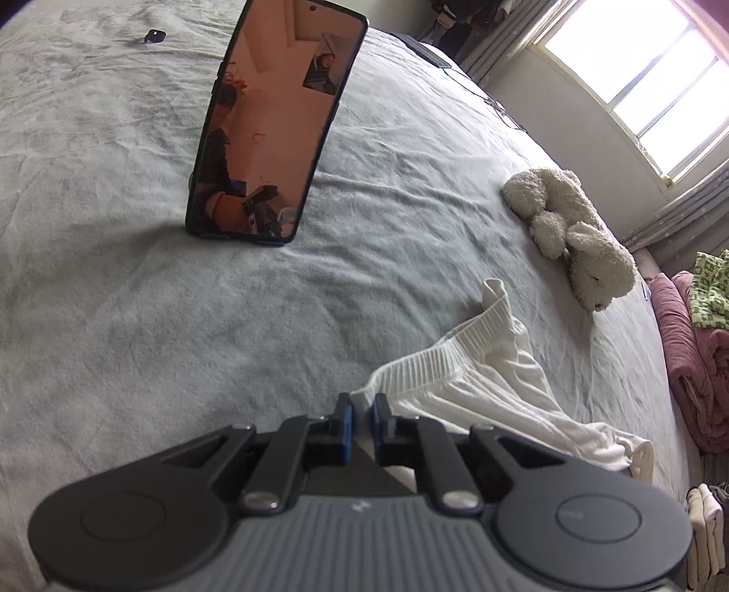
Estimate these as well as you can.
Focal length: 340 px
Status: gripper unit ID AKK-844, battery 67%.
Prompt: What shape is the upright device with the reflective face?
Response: Rectangular with rounded corners

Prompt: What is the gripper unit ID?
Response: AKK-844

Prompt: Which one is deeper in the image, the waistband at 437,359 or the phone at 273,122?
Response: the waistband

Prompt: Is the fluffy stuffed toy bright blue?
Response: No, the fluffy stuffed toy is a pale beige-grey.

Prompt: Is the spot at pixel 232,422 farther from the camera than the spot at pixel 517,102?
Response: no

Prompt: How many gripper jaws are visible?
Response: Two jaws

